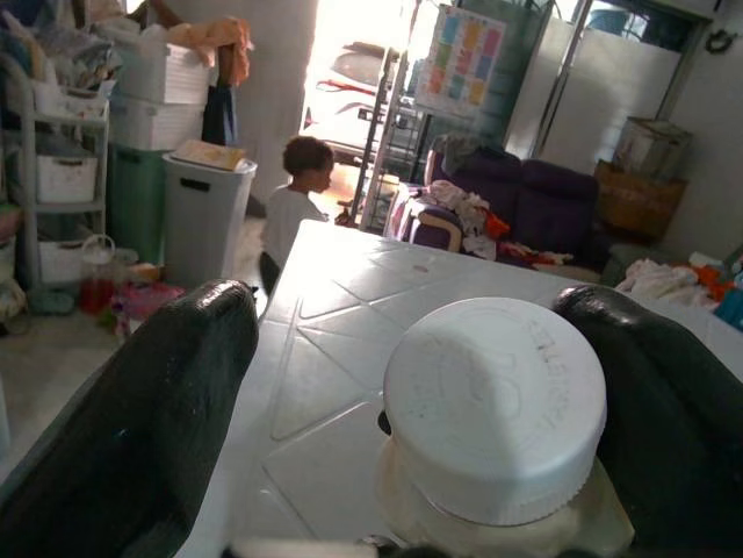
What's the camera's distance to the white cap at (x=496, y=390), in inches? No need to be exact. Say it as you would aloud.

Three inches

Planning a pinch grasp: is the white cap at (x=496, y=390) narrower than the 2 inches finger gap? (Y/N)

Y

